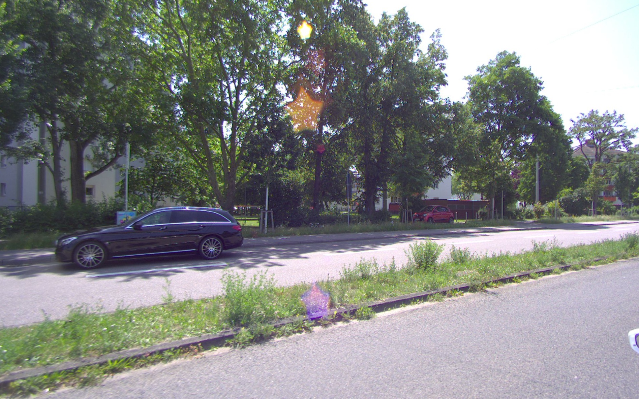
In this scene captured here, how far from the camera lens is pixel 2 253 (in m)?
9.66

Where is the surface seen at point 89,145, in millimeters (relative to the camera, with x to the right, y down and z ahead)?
(-24435, -5504, 35473)

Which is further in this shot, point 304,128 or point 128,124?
point 304,128

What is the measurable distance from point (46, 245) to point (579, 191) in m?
54.8

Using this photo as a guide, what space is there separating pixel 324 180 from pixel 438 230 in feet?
28.2

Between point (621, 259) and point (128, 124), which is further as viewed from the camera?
point (128, 124)

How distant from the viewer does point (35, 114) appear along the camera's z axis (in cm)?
1475

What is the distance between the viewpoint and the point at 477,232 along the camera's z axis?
16896 mm

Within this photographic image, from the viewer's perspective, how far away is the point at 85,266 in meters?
8.14

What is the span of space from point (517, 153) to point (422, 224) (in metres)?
20.3

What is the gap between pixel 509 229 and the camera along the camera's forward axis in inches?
762

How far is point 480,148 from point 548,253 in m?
29.8

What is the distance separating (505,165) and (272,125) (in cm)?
2030

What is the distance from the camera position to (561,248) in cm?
874

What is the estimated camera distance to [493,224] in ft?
75.2

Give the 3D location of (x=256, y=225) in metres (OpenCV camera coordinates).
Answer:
(-1.95, 0.79, 10.32)

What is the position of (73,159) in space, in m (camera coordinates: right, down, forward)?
(-20.61, -3.24, 28.11)

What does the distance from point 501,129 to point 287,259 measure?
29.1 m

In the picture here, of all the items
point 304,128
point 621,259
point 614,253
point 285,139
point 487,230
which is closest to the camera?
point 621,259

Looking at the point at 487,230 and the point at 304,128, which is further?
the point at 304,128

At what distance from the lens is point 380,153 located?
1006 inches

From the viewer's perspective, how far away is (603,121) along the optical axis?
46894 mm

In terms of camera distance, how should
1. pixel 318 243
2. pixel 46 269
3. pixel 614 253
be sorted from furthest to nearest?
pixel 318 243, pixel 614 253, pixel 46 269
